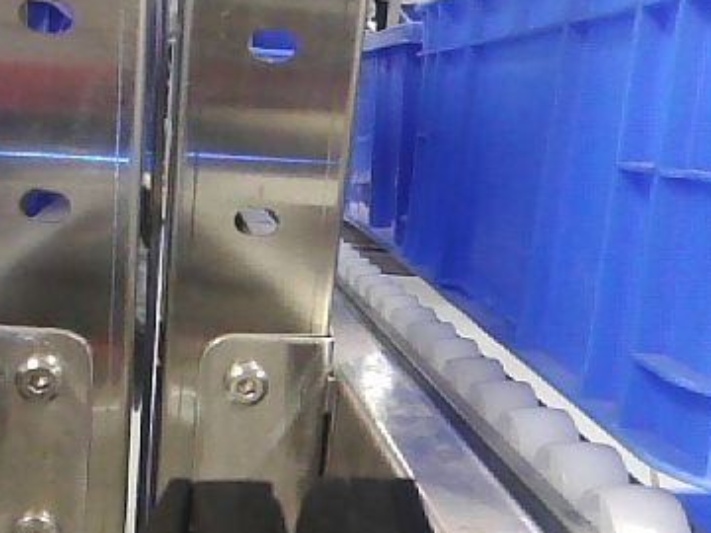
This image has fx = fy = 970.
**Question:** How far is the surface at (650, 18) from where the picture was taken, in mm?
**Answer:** 295 millimetres

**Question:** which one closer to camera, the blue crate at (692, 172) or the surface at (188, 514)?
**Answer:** the surface at (188, 514)

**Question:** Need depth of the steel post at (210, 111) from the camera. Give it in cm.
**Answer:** 26.2 centimetres

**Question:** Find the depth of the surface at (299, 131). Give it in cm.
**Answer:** 26.9 centimetres

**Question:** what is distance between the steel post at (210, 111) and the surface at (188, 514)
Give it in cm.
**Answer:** 17.6 centimetres

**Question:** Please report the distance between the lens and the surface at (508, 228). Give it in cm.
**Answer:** 43.4 centimetres

